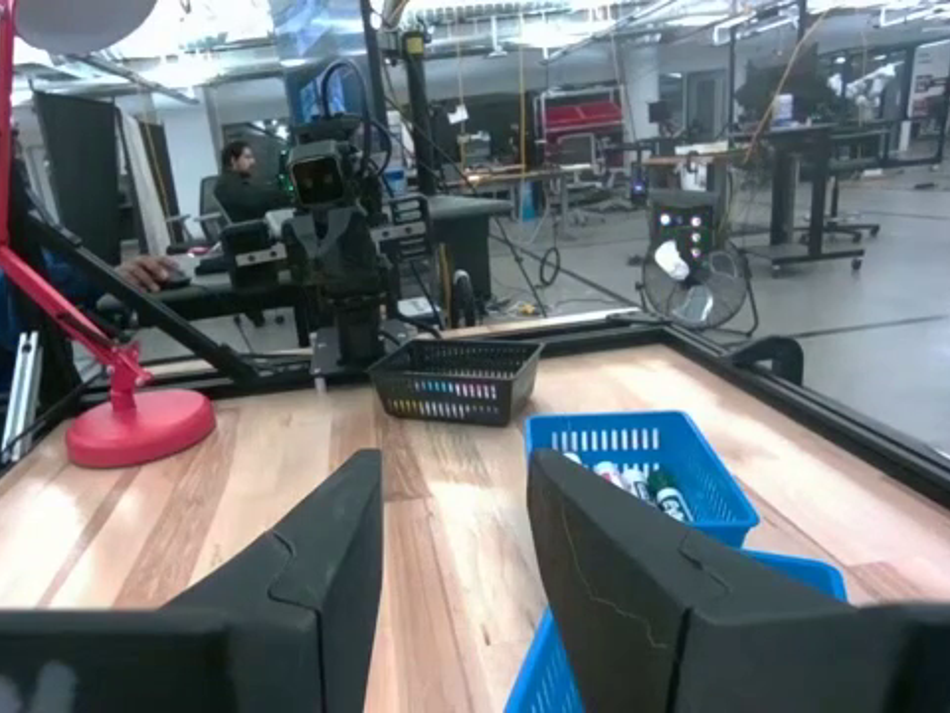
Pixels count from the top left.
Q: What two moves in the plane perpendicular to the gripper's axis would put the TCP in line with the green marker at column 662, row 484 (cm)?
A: You'd move 17.2cm right and 17.8cm down.
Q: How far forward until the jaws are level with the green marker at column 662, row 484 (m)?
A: 0.287m in the pointing direction.
